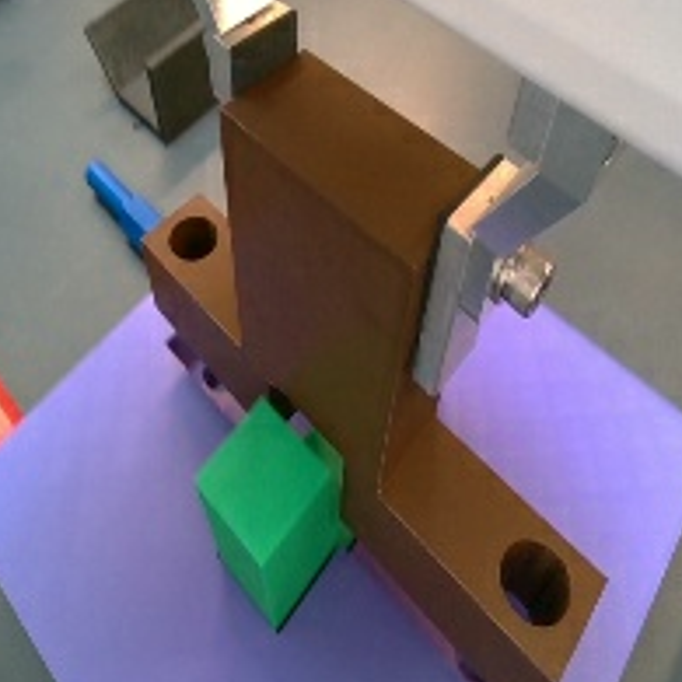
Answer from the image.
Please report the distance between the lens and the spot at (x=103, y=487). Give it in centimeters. 22 centimeters from the camera.
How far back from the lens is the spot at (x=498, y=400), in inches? About 10 inches.
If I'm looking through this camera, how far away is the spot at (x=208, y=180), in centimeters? I'd estimate 38 centimeters.
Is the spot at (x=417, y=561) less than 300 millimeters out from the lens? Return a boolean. true
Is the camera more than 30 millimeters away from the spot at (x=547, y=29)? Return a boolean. true
